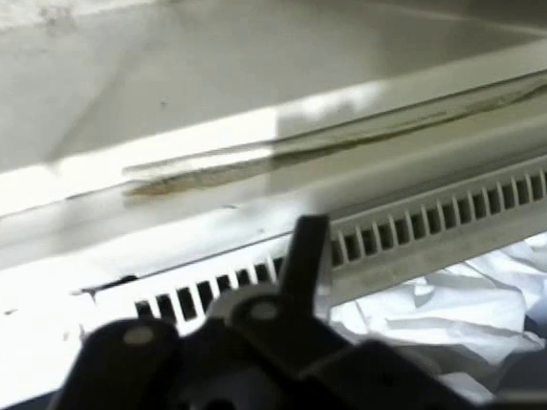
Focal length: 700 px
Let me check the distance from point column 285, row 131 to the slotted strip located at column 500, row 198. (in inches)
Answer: 4.5 in
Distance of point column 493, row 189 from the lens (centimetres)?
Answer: 34.7 cm
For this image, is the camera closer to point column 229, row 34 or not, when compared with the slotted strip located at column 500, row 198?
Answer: No
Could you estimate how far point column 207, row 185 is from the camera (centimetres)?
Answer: 32.5 cm
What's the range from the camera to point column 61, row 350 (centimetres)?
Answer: 31.5 cm
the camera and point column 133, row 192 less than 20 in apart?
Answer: Yes
